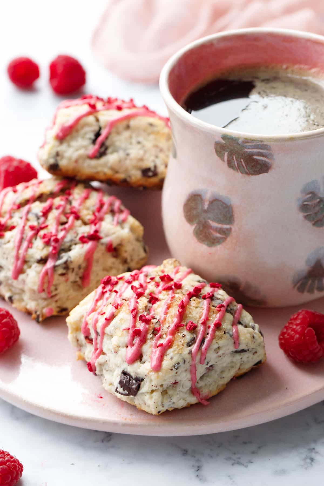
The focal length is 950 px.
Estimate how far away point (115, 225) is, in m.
0.389
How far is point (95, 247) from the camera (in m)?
0.378
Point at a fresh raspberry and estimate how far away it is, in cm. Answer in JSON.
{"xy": [66, 75], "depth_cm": 54.9}
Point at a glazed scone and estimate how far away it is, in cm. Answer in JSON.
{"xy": [164, 337], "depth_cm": 33.4}
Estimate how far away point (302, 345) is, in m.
0.349
